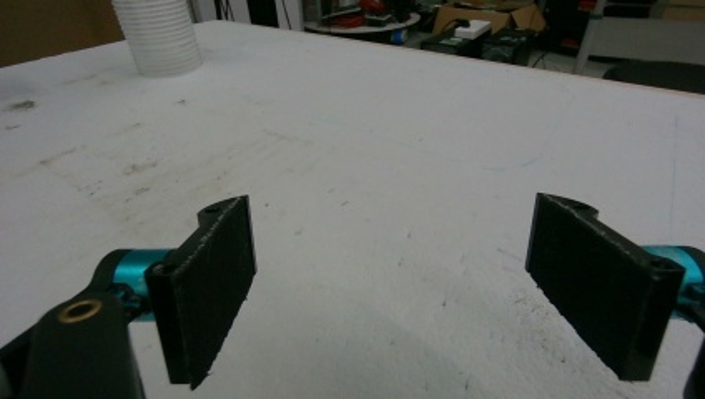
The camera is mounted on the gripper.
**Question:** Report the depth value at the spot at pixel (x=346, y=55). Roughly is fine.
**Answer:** Maybe 42 cm.

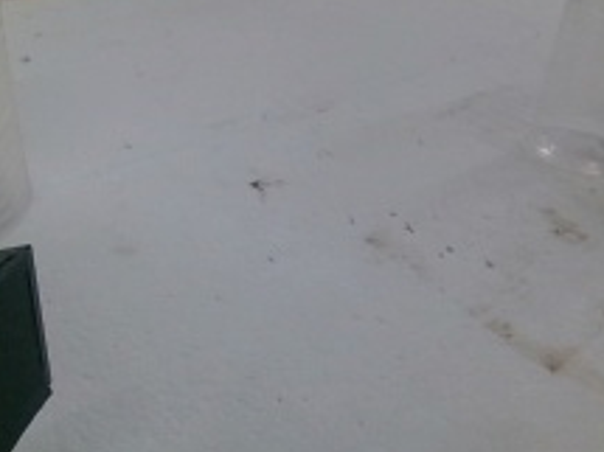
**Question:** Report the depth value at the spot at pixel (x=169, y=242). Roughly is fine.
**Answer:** Maybe 20 cm.

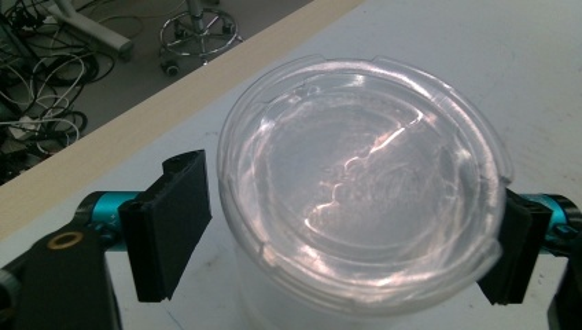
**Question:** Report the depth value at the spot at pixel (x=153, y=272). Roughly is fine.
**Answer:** Maybe 7 cm.

